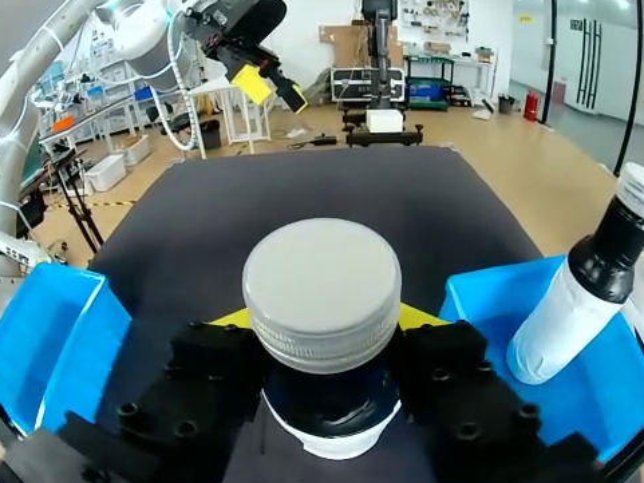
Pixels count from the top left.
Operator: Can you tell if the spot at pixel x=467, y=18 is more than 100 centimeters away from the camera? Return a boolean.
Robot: True
